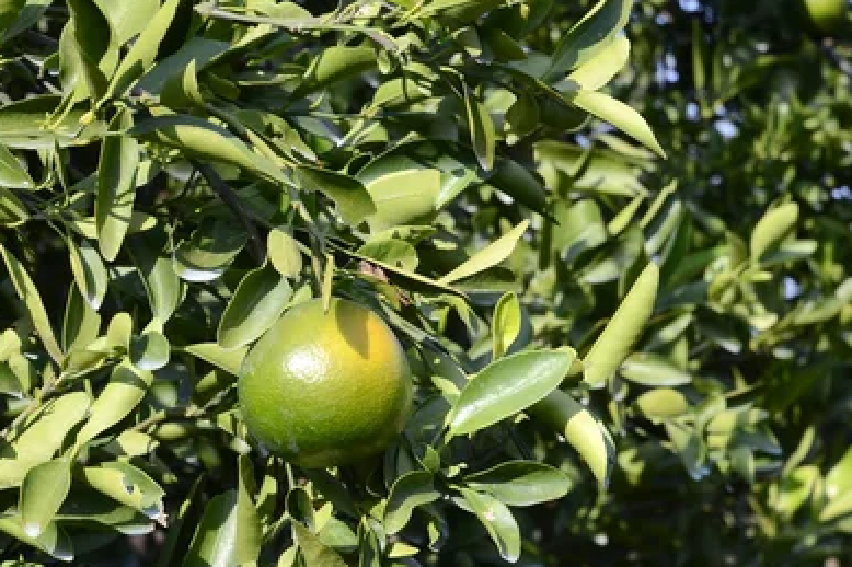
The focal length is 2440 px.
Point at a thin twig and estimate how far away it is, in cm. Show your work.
Location: (233, 206)
Edges: (198, 163), (266, 257)
Span in the image = sqrt((266 - 198)**2 + (257 - 163)**2) = 116 px
True span ~ 5.2 cm
Depth = focal length * true span / span in the image = 2440 * 5.2 / 116 = 109.4 cm
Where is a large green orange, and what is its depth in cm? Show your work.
Location: (327, 386)
Edges: (242, 414), (406, 357)
Span in the image = sqrt((406 - 242)**2 + (414 - 357)**2) = 174 px
True span ~ 7.3 cm
Depth = focal length * true span / span in the image = 2440 * 7.3 / 174 = 102.4 cm
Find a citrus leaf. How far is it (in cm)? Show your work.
Location: (507, 388)
Edges: (447, 423), (572, 353)
Span in the image = sqrt((572 - 447)**2 + (423 - 353)**2) = 143 px
True span ~ 6.2 cm
Depth = focal length * true span / span in the image = 2440 * 6.2 / 143 = 105.8 cm
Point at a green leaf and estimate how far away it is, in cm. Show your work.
Location: (209, 143)
Edges: (143, 121), (290, 180)
Span in the image = sqrt((290 - 143)**2 + (180 - 121)**2) = 158 px
True span ~ 6.5 cm
Depth = focal length * true span / span in the image = 2440 * 6.5 / 158 = 100.4 cm
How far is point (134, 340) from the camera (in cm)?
110.1
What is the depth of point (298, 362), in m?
1.015
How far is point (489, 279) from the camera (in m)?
1.110
